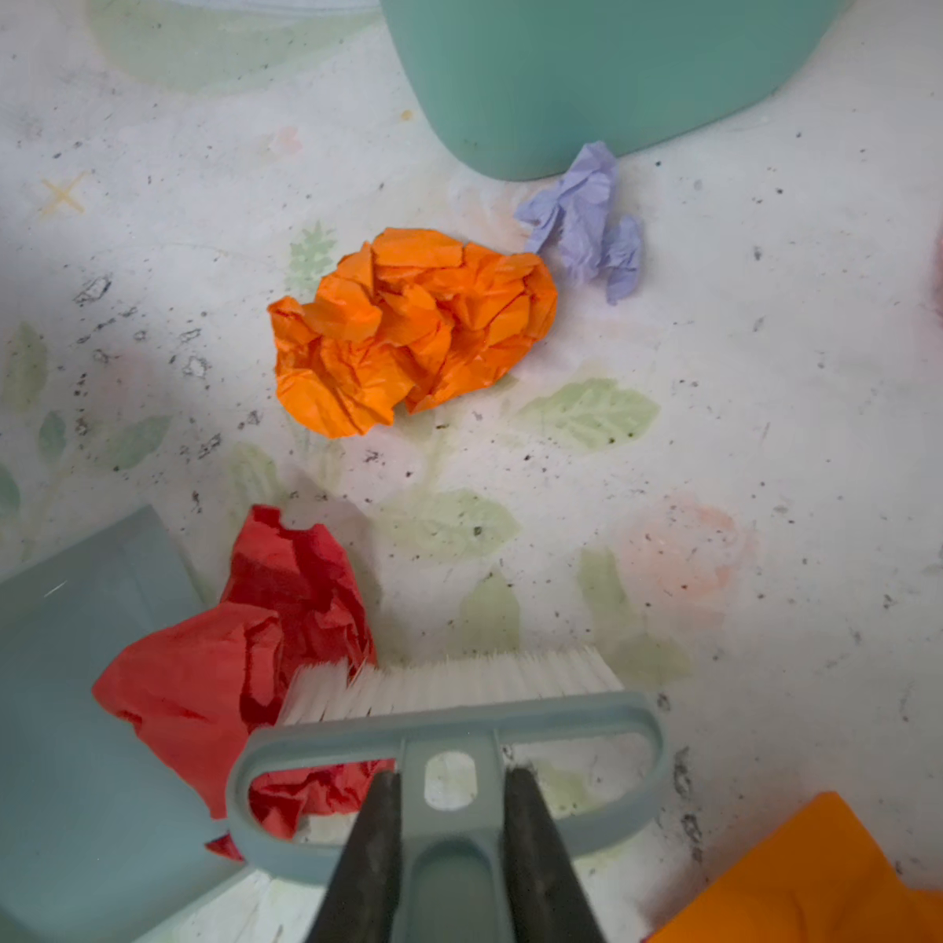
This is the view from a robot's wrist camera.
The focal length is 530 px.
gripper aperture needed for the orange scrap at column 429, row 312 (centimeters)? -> 7.0 cm
